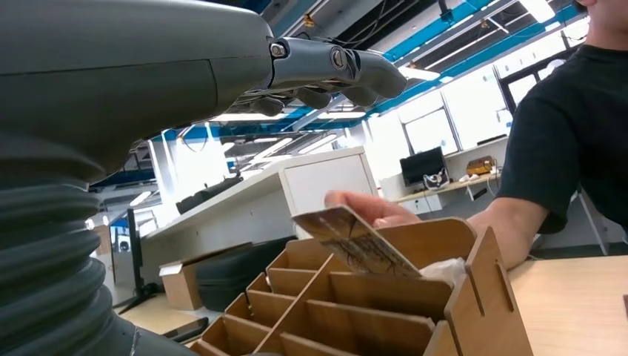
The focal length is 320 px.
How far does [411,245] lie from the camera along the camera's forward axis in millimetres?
188

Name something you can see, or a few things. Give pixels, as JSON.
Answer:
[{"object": "card", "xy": [355, 240]}]

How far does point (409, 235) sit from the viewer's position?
18.8 centimetres

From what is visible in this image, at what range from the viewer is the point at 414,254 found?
0.616ft

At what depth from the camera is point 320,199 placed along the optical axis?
1.690 ft
